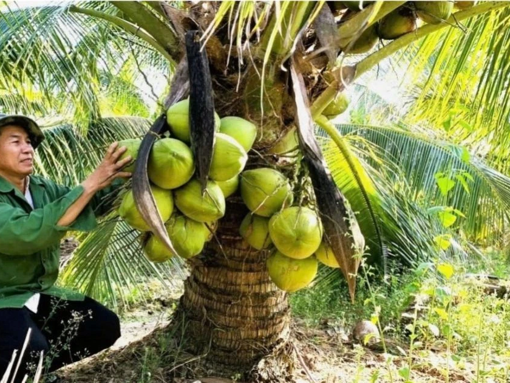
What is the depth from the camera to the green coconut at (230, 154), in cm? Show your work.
Edge pixels: (221, 132), (221, 181)
True size parallel to the image plane ≈ 14.2 cm
Size in pixels = 181 - 132 = 49 px
Focal length ≈ 600 px
Distance from the camera = focal length * true size / size in pixels = 600 * 14.2 / 49 = 173.9 cm
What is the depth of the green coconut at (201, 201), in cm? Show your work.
Edge pixels: (174, 201), (225, 201)
True size parallel to the image plane ≈ 14.9 cm
Size in pixels = 225 - 174 = 51 px
Distance from the camera = focal length * true size / size in pixels = 600 * 14.9 / 51 = 175.3 cm
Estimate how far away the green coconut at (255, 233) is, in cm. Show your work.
Edge pixels: (255, 214), (255, 249)
True size parallel to the image plane ≈ 11.8 cm
Size in pixels = 249 - 214 = 35 px
Distance from the camera = focal length * true size / size in pixels = 600 * 11.8 / 35 = 202.3 cm
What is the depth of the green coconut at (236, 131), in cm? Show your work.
Edge pixels: (221, 118), (254, 143)
True size parallel to the image plane ≈ 13.1 cm
Size in pixels = sqrt((254 - 221)^2 + (143 - 118)^2) = 41 px
Distance from the camera = focal length * true size / size in pixels = 600 * 13.1 / 41 = 191.7 cm
